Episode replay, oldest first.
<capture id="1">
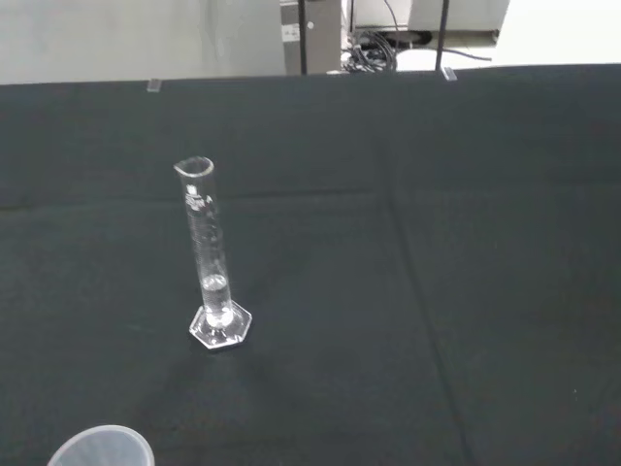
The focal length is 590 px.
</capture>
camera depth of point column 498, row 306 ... 621 millimetres
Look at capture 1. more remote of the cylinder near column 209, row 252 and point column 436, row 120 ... Point column 436, row 120
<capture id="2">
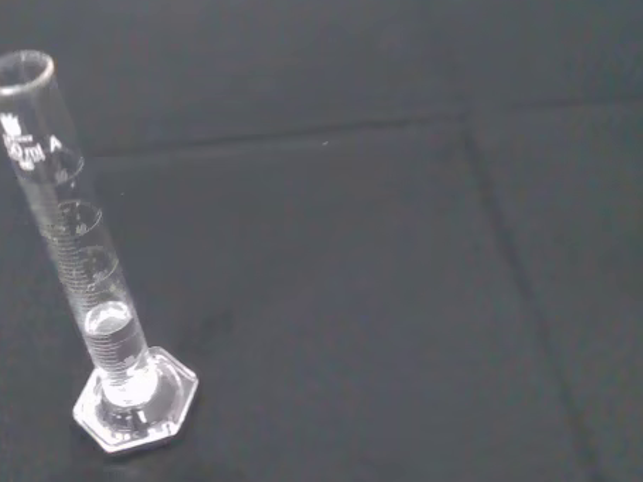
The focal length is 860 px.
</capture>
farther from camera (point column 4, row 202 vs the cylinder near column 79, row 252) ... Point column 4, row 202
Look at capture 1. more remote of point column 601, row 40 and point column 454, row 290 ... Point column 601, row 40
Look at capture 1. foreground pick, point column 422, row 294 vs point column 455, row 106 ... Point column 422, row 294
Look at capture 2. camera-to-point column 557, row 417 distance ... 415 millimetres
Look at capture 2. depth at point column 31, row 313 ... 491 millimetres
